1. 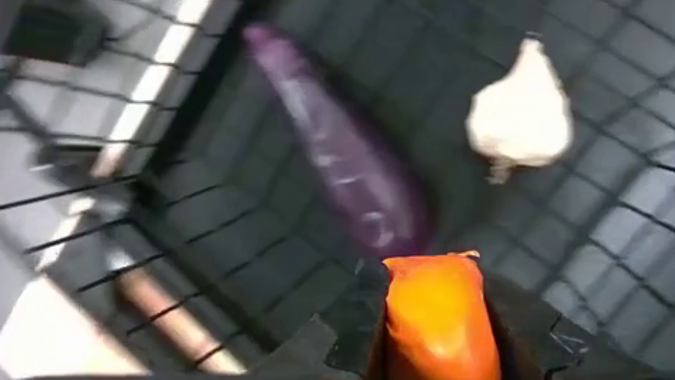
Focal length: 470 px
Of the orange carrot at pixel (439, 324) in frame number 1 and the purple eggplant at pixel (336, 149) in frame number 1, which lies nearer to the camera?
The closer one is the orange carrot.
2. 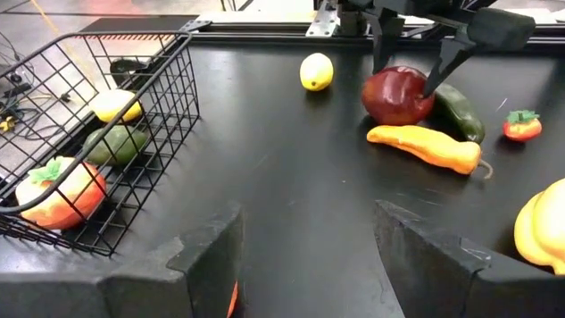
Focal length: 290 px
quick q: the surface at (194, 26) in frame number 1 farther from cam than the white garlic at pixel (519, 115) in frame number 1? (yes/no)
yes
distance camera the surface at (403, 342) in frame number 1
Depth: 0.077 metres.
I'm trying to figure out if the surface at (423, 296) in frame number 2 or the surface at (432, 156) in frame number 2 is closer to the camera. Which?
The surface at (423, 296) in frame number 2, I think.
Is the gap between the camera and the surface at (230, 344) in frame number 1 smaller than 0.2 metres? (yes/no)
no
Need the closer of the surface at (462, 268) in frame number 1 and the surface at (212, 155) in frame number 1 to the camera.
The surface at (462, 268) in frame number 1 is nearer the lens.
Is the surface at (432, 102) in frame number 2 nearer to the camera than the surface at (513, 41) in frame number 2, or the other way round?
The surface at (513, 41) in frame number 2 is closer to the camera.
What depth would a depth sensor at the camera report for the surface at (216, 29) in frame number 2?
The depth is 0.667 metres.
